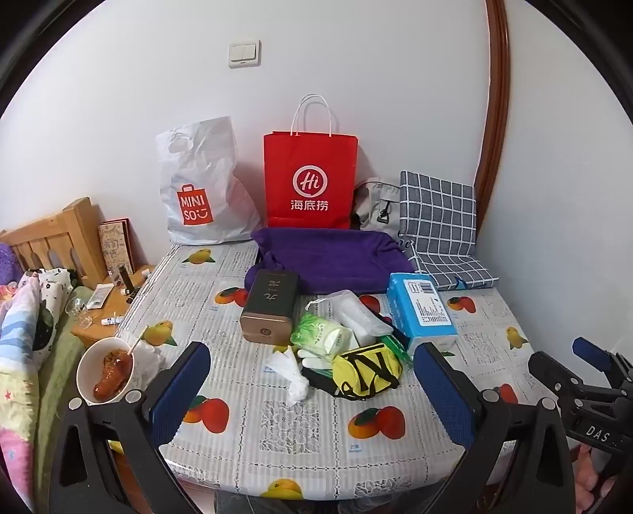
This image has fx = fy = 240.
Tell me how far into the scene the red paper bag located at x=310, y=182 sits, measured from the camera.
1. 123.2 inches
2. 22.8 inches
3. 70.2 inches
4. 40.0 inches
2.
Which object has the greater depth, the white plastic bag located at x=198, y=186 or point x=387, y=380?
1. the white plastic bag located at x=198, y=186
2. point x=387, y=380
1.
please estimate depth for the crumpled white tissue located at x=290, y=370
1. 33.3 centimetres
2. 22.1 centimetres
1.
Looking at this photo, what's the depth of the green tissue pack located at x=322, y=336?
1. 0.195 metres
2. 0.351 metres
2.
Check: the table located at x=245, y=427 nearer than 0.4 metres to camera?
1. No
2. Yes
2.
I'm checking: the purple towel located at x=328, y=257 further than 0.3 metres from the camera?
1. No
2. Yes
2.
